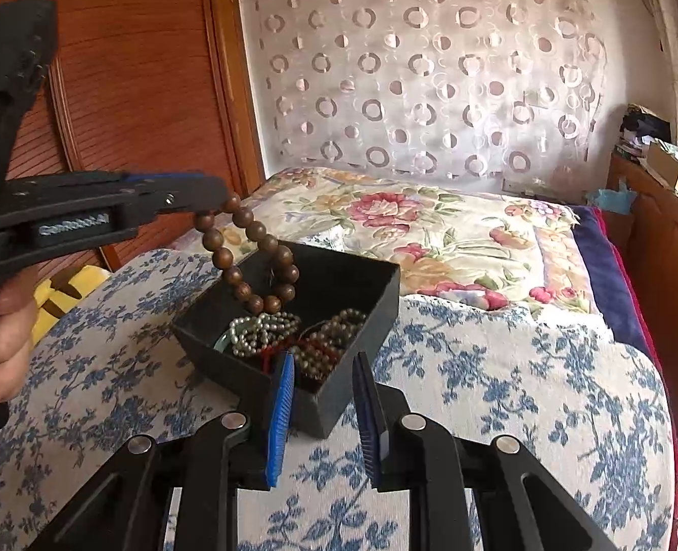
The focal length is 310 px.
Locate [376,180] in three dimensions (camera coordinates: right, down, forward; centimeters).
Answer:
(17.1, -42.9, 135.5)

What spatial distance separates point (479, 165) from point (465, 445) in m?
2.040

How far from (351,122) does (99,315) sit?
196.6 cm

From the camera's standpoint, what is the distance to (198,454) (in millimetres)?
59

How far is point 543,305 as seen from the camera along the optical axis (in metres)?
0.617

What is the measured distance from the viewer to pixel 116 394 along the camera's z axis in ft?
0.691

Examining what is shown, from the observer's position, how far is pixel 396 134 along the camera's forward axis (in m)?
1.852

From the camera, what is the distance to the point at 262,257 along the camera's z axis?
0.910 feet

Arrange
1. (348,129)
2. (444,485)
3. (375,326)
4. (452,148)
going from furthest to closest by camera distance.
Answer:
(348,129)
(452,148)
(375,326)
(444,485)

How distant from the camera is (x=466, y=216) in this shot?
1042 millimetres

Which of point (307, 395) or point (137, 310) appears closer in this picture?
point (307, 395)

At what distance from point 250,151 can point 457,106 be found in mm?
1469

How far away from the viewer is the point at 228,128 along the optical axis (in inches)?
46.89

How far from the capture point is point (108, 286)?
35.5 centimetres

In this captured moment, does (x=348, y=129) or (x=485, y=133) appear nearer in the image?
(x=485, y=133)

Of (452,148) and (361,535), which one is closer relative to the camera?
(361,535)

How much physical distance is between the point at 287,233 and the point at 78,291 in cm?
66.6

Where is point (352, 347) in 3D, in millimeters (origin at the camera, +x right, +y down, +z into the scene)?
(8, 41, 178)

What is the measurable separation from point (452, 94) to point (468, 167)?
18.79 inches

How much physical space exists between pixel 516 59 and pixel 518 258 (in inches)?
54.69

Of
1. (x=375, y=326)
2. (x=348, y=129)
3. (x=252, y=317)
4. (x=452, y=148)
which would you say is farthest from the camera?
(x=348, y=129)

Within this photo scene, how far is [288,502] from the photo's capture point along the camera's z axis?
147mm

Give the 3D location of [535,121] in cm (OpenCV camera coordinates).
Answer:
(119.1, -93.2, 142.8)
